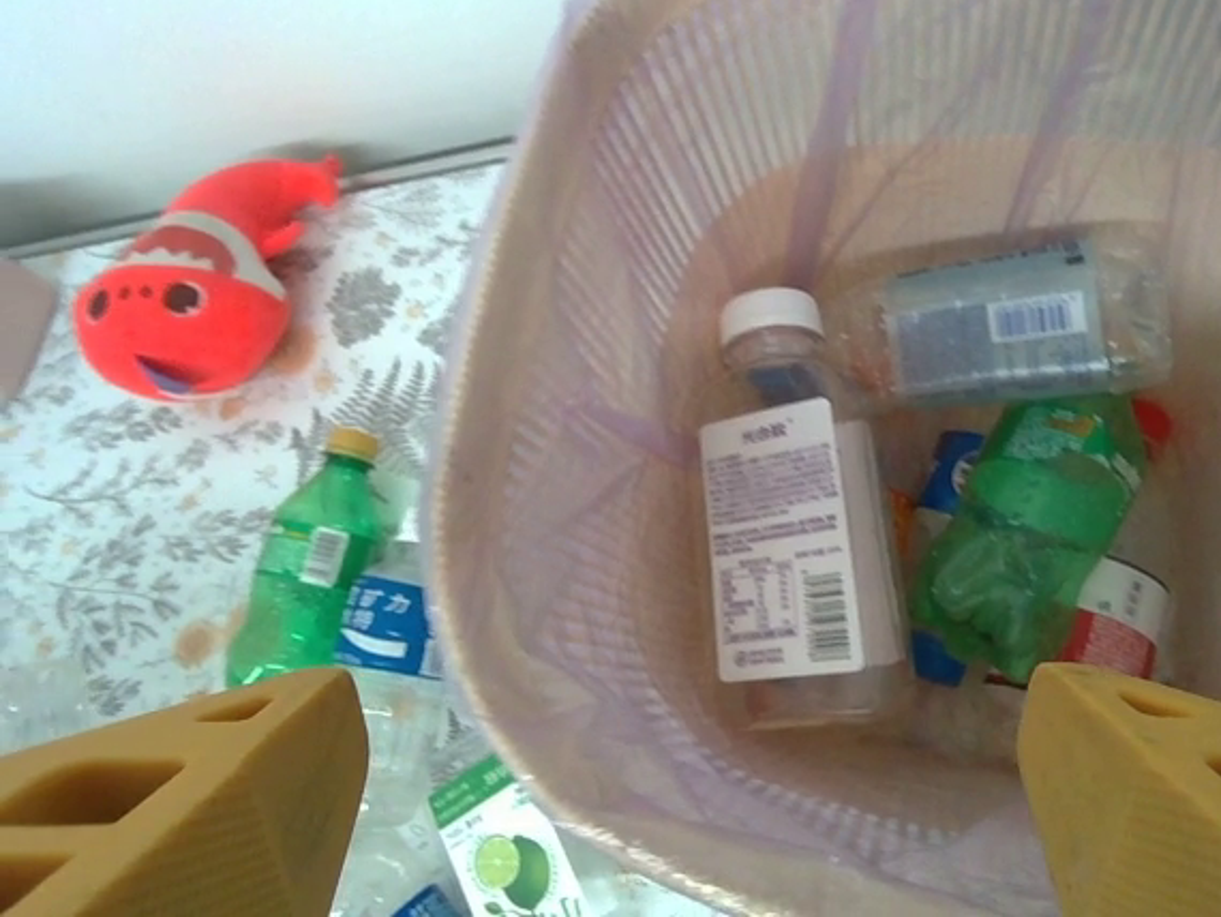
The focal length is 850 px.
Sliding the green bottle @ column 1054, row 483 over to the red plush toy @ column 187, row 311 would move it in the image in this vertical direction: up.
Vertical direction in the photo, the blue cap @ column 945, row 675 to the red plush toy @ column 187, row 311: up.
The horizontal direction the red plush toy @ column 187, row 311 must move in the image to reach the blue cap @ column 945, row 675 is right.
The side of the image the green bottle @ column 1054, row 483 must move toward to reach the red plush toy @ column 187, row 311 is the left.
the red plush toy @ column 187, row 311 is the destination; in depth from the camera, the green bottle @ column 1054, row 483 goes farther
